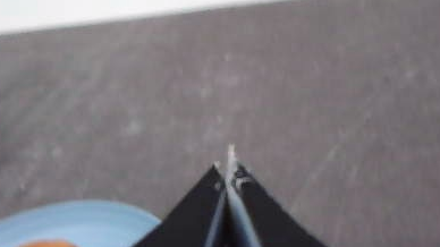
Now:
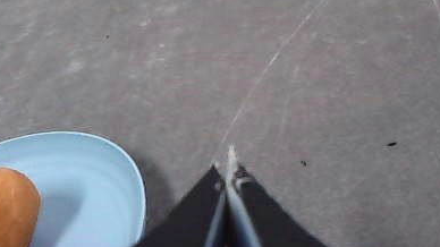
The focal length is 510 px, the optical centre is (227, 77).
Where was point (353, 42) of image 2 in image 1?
[414, 151]
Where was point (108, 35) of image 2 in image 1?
[168, 99]
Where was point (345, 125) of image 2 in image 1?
[401, 245]
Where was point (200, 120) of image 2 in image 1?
hidden
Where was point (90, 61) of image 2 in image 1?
[148, 125]
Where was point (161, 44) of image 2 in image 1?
[219, 118]
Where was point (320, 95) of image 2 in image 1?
[377, 206]
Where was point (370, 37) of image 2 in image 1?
[432, 148]
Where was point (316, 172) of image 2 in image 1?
out of view
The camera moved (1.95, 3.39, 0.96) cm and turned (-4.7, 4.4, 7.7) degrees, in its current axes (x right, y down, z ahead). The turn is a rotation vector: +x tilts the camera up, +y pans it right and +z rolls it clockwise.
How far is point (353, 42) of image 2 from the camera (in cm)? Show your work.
Same point in image 1: (414, 151)
Lens distortion: small
With the camera's turn undone = (414, 151) rotated by (4.7, -4.4, -7.7) degrees = (375, 85)
Parallax in y = 85 − 42 = 43 px
Pixels from centre = 85 − 77 = 8 px
Depth = (focal length × move down − pixels from centre × move ahead) ÷ parallax = (510 × 3.39 − 8 × 0.96) ÷ 43 = (1728.9 − 7.68) ÷ 43 = 1721.22 ÷ 43 = 40.0 cm
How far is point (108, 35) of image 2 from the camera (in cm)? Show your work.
Same point in image 1: (168, 99)
Lens distortion: small
With the camera's turn undone = (168, 99) rotated by (4.7, -4.4, -7.7) degrees = (129, 68)
Parallax in y = 68 − 35 = 33 px
Pixels from centre = 68 − 77 = -9 px
Depth = (focal length × move down − pixels from centre × move ahead) ÷ parallax = (510 × 3.39 − (-9) × 0.96) ÷ 33 = (1728.9 − (-8.64)) ÷ 33 = 1737.54 ÷ 33 = 52.7 cm
